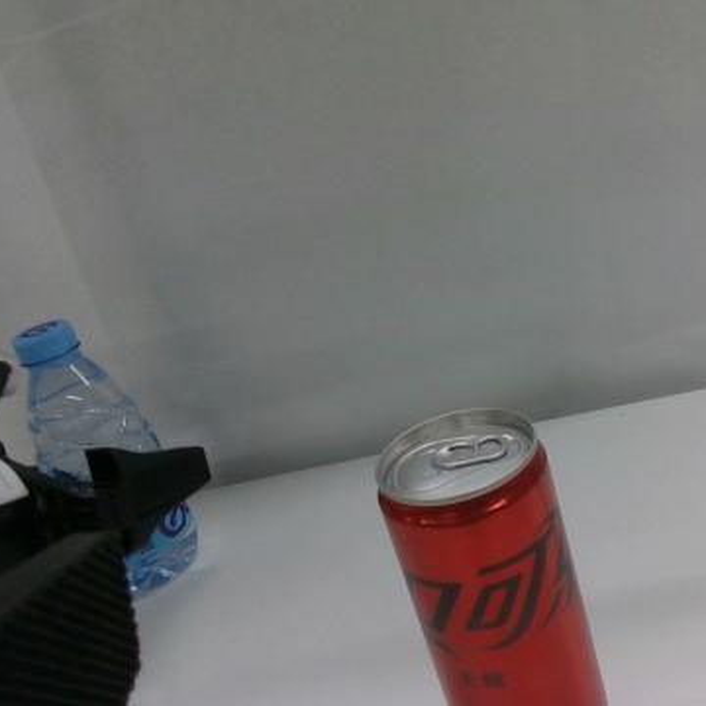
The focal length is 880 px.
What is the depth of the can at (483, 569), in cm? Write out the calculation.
Physical span: about 5.1 cm
Edge pixels: (409, 588), (567, 549)
Span in pixels = sqrt((567 - 409)^2 + (588 - 549)^2) = 163 px
Depth = focal length * physical span / span in pixels = 880 * 5.1 / 163 = 27.5 cm
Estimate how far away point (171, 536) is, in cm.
54.3
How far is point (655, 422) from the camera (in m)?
0.577
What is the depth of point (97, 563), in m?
0.109
